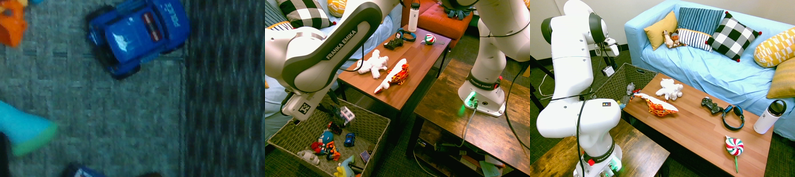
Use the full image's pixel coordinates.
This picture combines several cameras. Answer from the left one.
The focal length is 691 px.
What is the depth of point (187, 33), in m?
0.635
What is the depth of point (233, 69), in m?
0.578
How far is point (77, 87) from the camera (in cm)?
63.3
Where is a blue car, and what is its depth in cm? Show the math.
Pixel: (136, 29)
Opposite edges: (100, 50), (182, 5)
Span in the image = sqrt((182 - 100)**2 + (50 - 5)**2) = 94 px
Physical span ~ 8.5 cm
Distance = focal length * physical span / span in the image = 691 * 8.5 / 94 = 62.5 cm
